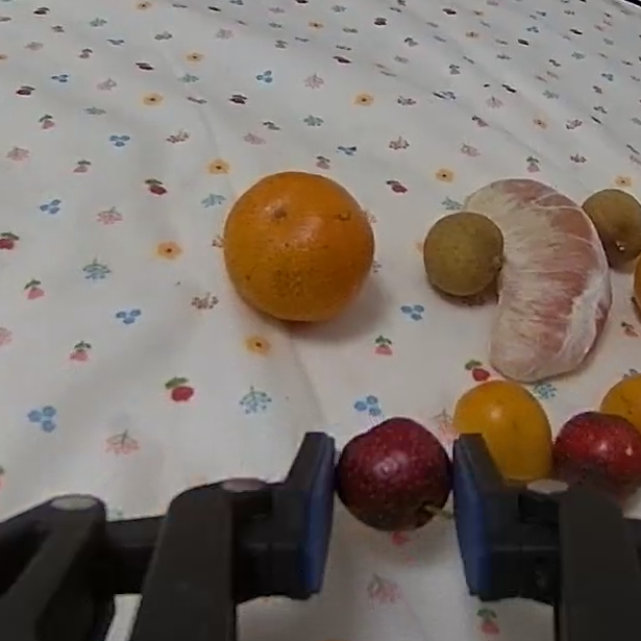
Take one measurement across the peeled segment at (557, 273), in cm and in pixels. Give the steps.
Actual span ~ 3.7 cm
Edge pixels: (499, 283), (607, 266)
Span in pixels = sqrt((607 - 499)**2 + (283 - 266)**2) = 109 px
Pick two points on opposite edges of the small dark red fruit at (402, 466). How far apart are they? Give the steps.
Actual span ~ 2.1 cm
Edge pixels: (355, 515), (433, 436)
Span in pixels = sqrt((433 - 355)**2 + (515 - 436)**2) = 111 px
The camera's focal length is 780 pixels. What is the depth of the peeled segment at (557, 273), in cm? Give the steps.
Depth = focal length * actual span / span in pixels = 780 * 3.7 / 109 = 26.5 cm
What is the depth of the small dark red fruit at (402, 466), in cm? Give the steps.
Depth = focal length * actual span / span in pixels = 780 * 2.1 / 111 = 14.8 cm
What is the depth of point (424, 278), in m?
0.253
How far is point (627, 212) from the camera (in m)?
0.275
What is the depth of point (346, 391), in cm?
21.1
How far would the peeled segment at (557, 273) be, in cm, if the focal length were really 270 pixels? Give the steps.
Depth = focal length * actual span / span in pixels = 270 * 3.7 / 109 = 9.2 cm
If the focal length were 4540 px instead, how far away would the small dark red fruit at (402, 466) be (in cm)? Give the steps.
Depth = focal length * actual span / span in pixels = 4540 * 2.1 / 111 = 85.9 cm
